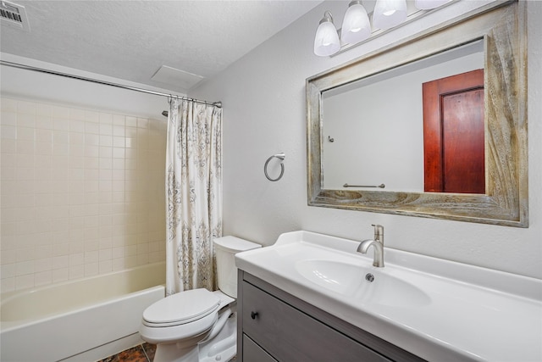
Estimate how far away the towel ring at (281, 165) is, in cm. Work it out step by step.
Edges: (274, 154), (274, 182)
Real size ≈ 18.2 cm
Apparent size = 182 - 154 = 28 px
Focal length ≈ 240 px
Depth = focal length × real size / apparent size = 240 × 18.2 / 28 = 156.0 cm
